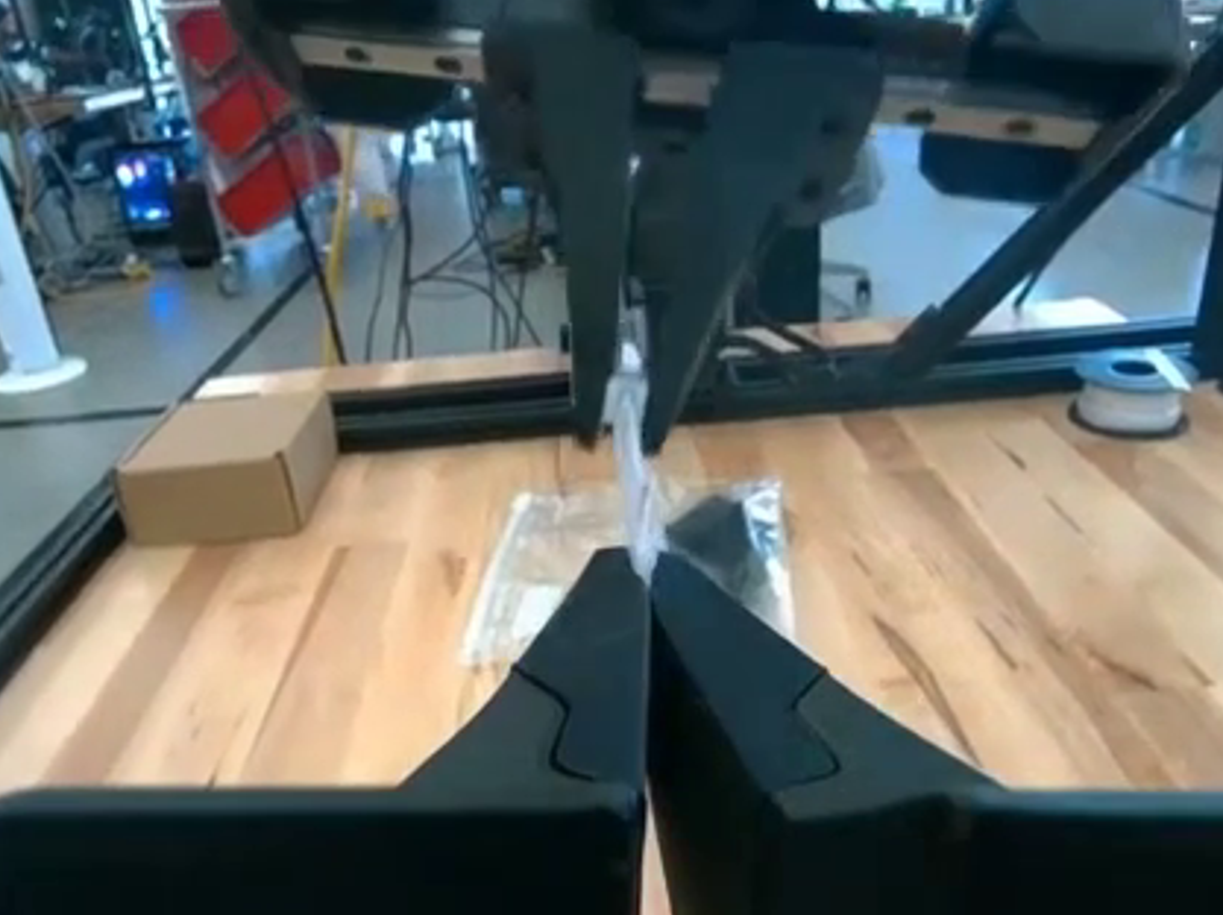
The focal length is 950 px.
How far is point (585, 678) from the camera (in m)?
0.07
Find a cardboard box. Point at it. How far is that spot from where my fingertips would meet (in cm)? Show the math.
Where the fingertips would meet: pixel (644, 603), depth ≈ 11.0 cm
Cardboard box: pixel (218, 476), depth ≈ 55.1 cm
Forward = object depth − fingertip depth = 55.1 − 11.0 = 44.1 cm
Right of the fingertips ≈ -20.6 cm
Down from the fingertips ≈ 0.4 cm
Straight-line distance = √(forward² + right² + down²) = √(44.1² + (-20.6)² + 0.4²) = 48.7 cm
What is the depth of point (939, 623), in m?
0.43
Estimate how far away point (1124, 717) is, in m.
0.37
